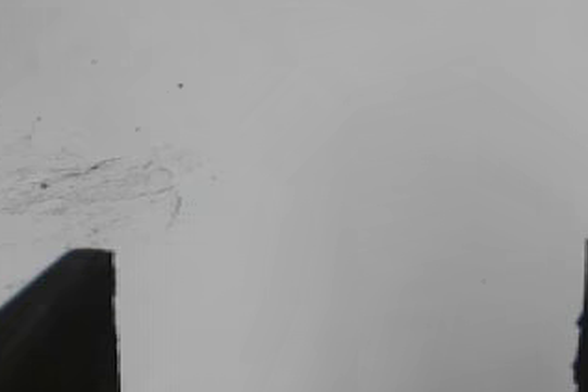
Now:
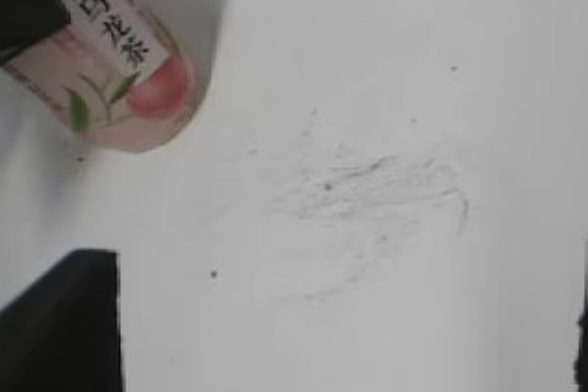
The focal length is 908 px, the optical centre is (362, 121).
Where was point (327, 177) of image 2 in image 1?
[44, 176]
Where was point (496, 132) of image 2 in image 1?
[213, 140]
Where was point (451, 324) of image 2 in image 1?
[155, 307]
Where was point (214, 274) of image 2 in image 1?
out of view
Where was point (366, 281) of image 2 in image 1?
hidden
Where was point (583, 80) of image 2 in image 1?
[295, 100]
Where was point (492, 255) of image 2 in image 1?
[200, 245]
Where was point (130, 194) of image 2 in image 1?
out of view
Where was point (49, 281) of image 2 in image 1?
on the gripper
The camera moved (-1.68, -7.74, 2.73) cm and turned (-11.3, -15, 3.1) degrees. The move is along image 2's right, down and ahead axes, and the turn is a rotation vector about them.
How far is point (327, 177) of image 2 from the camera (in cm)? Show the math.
Same point in image 1: (44, 176)
Lens distortion: small
With the camera's turn undone = (44, 176) rotated by (11.3, 15, -3.1) degrees = (292, 7)
Disparity in y = 7 - 177 = -170 px
Pixels from centre = 7 - 121 = -114 px
Depth = (focal length · move down - pixels from centre · move ahead) / disparity = (908 · (-7.74) - (-114) · 2.73) / (-170) = (-7027.92 - (-311.22)) / (-170) = -6716.7 / (-170) = 39.5 cm
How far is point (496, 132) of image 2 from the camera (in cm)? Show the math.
Same point in image 1: (213, 140)
Lens distortion: small
With the camera's turn undone = (213, 140) rotated by (11.3, 15, -3.1) degrees = (449, -39)
Disparity in y = -39 - 132 = -171 px
Pixels from centre = -39 - 121 = -160 px
Depth = (focal length · move down - pixels from centre · move ahead) / disparity = (908 · (-7.74) - (-160) · 2.73) / (-171) = (-7027.92 - (-436.8)) / (-171) = -6591.12 / (-171) = 38.5 cm
